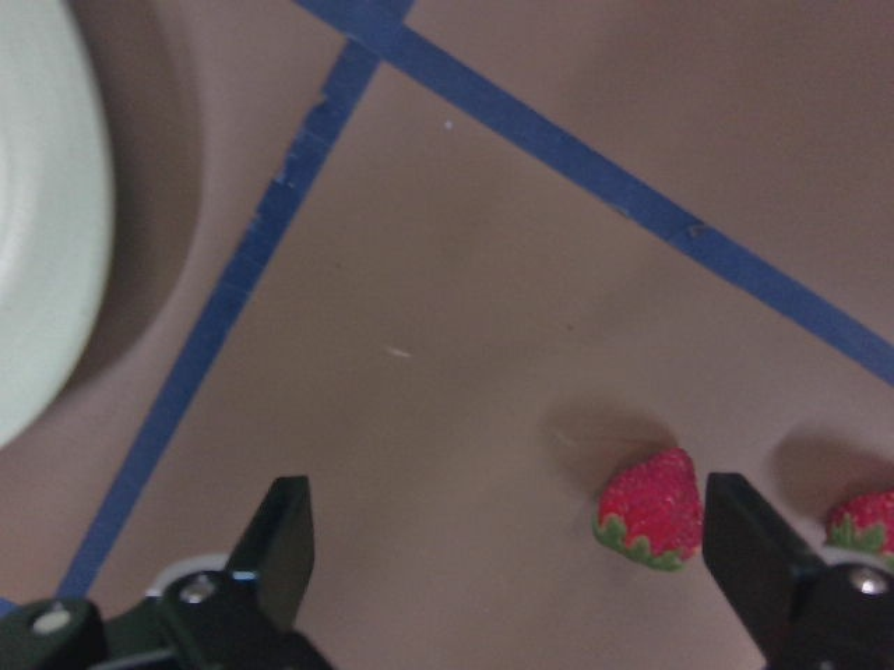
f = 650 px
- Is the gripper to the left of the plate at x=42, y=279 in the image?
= No
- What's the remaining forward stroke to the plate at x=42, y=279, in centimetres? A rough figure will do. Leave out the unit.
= 2
